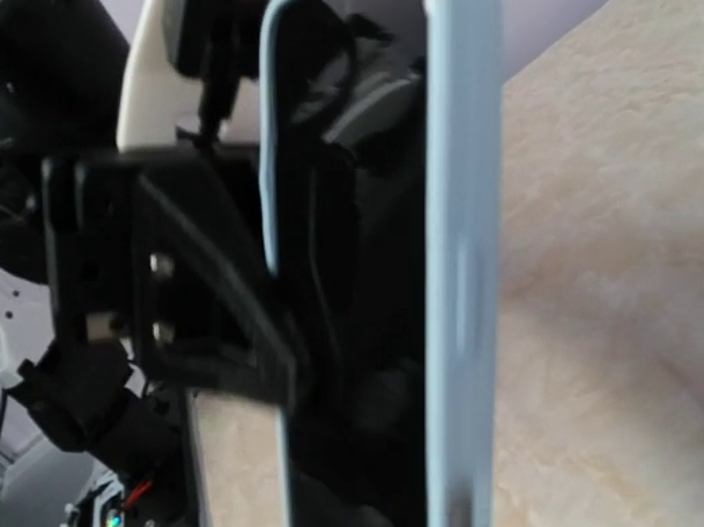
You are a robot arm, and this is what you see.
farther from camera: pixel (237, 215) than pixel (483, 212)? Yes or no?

yes

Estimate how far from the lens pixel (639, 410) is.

about 336 mm

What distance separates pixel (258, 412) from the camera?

about 541 mm

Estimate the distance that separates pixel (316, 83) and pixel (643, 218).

about 365 mm

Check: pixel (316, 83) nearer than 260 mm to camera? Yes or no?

yes

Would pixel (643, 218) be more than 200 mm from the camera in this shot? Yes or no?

yes

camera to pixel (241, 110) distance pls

about 202 mm

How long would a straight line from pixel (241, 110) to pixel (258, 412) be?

about 380 mm

